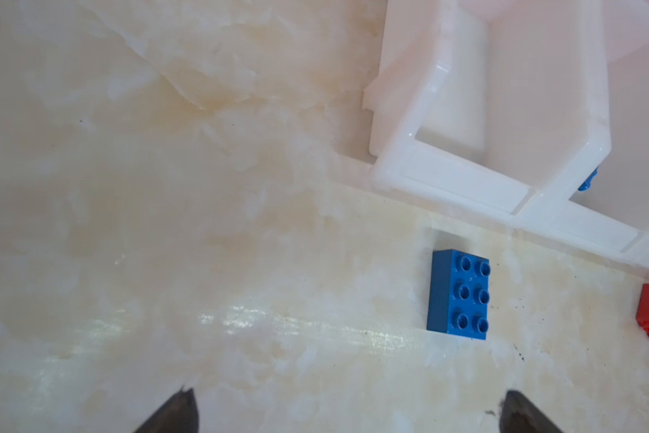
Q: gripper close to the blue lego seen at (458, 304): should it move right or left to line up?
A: right
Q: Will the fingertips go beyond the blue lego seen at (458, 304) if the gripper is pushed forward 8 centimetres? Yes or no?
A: no
